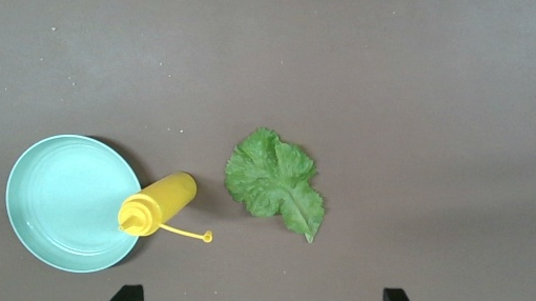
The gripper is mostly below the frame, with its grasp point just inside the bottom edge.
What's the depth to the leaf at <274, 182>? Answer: 55.7 cm
